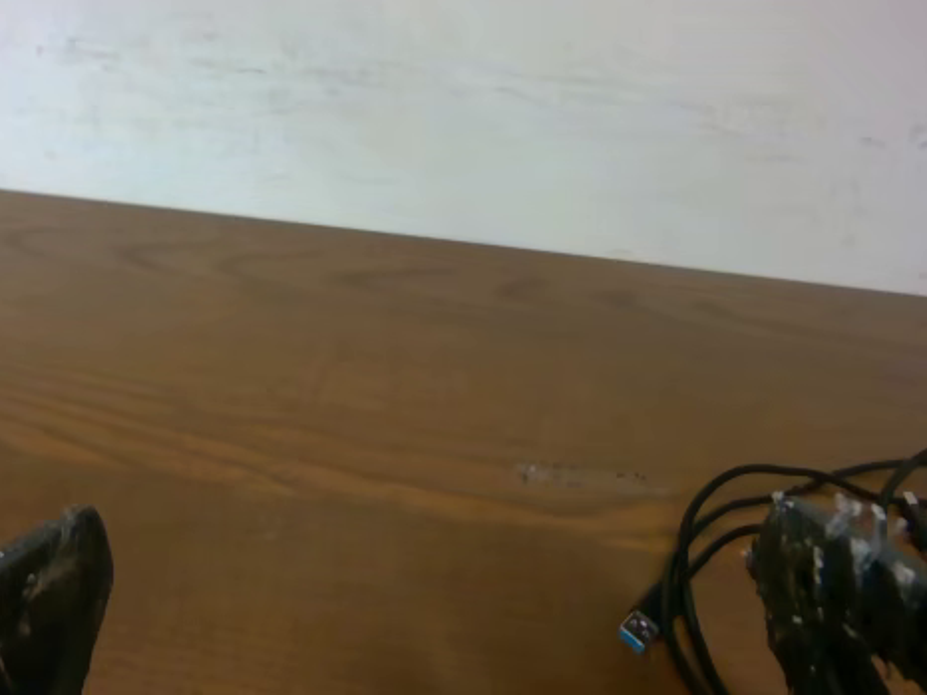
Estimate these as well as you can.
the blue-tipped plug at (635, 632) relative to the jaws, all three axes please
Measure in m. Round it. 0.09 right, 0.16 down, 0.12 forward
